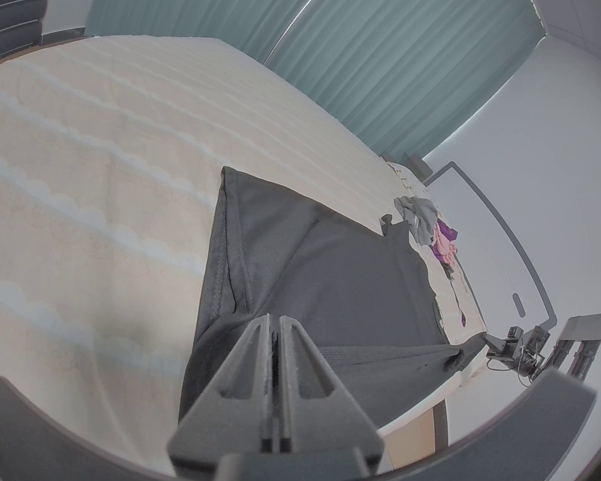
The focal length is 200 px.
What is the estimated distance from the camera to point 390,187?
3.116 ft

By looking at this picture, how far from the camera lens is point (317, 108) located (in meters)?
0.99

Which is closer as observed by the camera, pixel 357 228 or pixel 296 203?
pixel 296 203

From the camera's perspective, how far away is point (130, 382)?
83mm

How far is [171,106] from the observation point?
0.719 ft

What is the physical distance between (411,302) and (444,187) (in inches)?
64.64

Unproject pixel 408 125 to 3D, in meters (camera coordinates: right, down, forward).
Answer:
(1.034, -1.026, 1.567)

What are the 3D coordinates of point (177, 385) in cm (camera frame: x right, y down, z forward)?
(-7.7, 9.9, 10.2)

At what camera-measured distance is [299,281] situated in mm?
219

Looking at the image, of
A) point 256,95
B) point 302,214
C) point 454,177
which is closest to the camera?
point 302,214

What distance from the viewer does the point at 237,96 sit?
383 millimetres

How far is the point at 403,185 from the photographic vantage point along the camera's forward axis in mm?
1353

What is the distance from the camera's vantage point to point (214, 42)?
645mm

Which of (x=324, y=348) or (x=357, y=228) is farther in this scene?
(x=357, y=228)

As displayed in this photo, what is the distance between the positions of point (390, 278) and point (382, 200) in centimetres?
38.8

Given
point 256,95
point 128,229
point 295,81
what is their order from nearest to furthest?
point 128,229, point 256,95, point 295,81

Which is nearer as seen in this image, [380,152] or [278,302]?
[278,302]

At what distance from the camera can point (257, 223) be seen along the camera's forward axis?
21.7 cm

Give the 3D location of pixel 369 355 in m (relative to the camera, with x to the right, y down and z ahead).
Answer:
(0.085, 0.140, 0.225)

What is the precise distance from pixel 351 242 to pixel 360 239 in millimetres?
35

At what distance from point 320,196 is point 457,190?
5.595ft

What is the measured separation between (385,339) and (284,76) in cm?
165.8

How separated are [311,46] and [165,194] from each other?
5.268 ft
